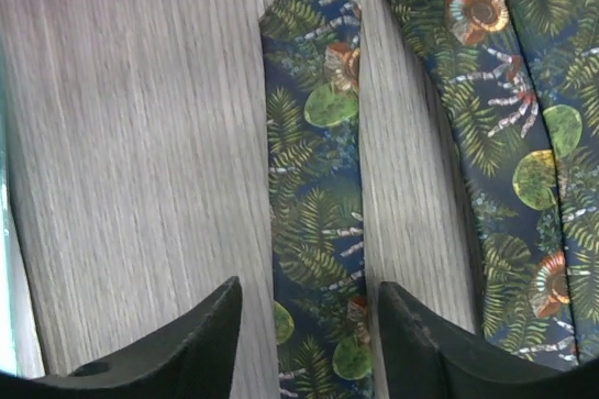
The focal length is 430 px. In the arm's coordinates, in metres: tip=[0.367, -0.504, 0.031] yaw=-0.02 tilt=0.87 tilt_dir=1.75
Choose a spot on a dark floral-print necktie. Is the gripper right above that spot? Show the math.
Dark floral-print necktie: pixel (311, 25)
Where the gripper would land: (316, 285)
Error right in the image ≈ -0.001 m
Error up in the image ≈ 0.089 m
Image right, in the arm's axes = (cos(yaw), sin(yaw)) = (cos(-0.02), sin(-0.02)) = (1.000, -0.020)
Image up, in the arm's axes = (-sin(yaw), cos(yaw)) = (0.020, 1.000)
Move = error right × image right + error up × image up = -0.001 × (1.000, -0.020) + 0.089 × (0.020, 1.000) = (0.001, 0.089) m
New position = tip + move = (0.367, -0.504) + (0.001, 0.089) = (0.368, -0.415) m
Distance to move = √(0.001² + 0.089²) = 0.089 m
Lined up (within 0.02 m)? 0.089 ≥ 0.02, so no
